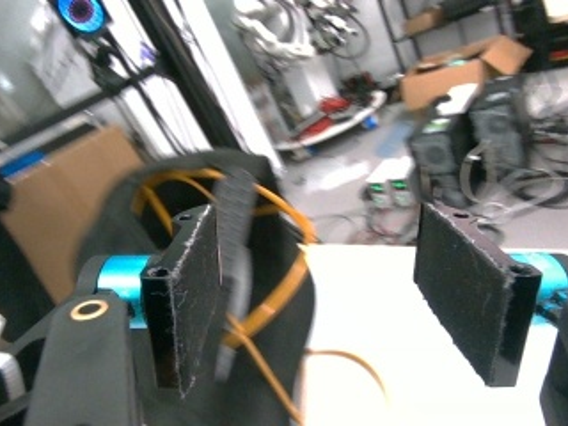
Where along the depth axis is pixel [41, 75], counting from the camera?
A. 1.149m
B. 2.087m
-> B. 2.087m
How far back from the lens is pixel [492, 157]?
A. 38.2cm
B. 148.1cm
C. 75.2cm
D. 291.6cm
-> B. 148.1cm
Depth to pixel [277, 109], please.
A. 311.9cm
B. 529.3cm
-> A. 311.9cm
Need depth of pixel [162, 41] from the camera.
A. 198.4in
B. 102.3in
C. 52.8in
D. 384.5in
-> C. 52.8in
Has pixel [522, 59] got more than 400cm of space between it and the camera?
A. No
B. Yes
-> A. No
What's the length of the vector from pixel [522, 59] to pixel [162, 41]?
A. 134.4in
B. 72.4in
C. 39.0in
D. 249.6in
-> B. 72.4in
